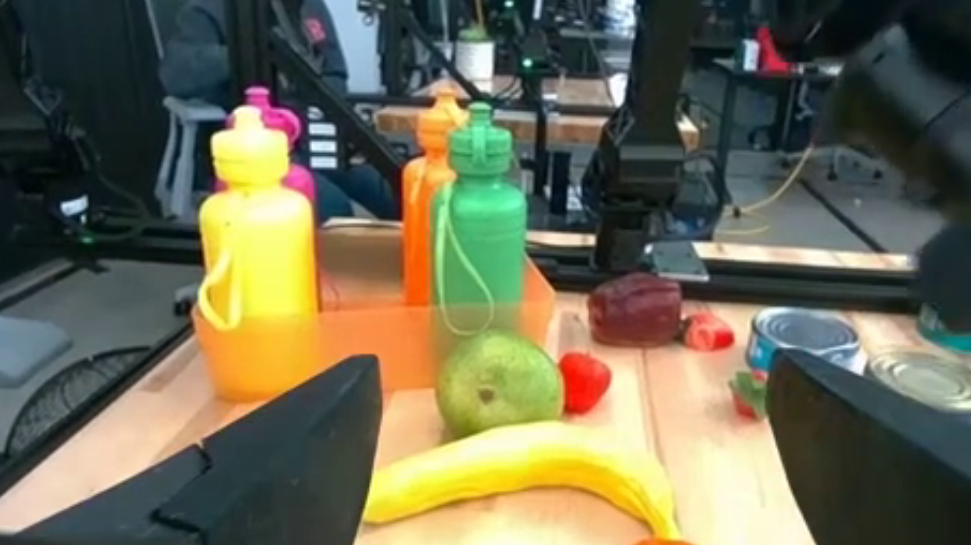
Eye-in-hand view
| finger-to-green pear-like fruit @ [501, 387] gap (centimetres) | 31.7 |
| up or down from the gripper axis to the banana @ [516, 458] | down |
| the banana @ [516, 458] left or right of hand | left |
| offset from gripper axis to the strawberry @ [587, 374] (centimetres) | right by 3.2, down by 18.5 |
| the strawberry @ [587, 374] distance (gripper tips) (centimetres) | 38.6 |
